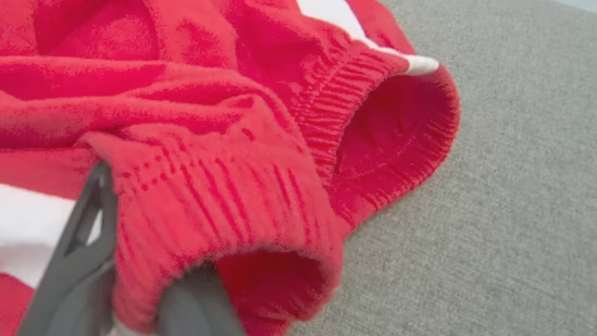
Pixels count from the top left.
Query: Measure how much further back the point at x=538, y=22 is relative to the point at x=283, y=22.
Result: 6.0 inches
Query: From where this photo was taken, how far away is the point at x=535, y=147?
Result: 9.7 inches
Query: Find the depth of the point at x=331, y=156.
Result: 7.0 inches
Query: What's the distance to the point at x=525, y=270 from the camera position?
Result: 7.9 inches
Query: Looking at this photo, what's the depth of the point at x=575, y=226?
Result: 8.7 inches
